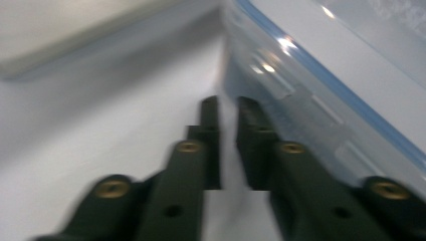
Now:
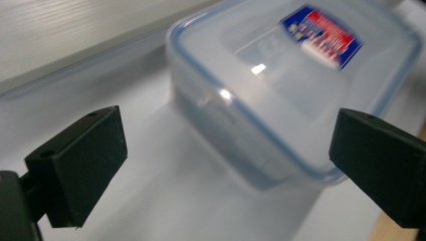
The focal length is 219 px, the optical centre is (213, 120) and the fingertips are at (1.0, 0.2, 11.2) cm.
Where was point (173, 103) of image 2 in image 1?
[221, 82]
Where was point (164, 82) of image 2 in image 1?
[209, 59]
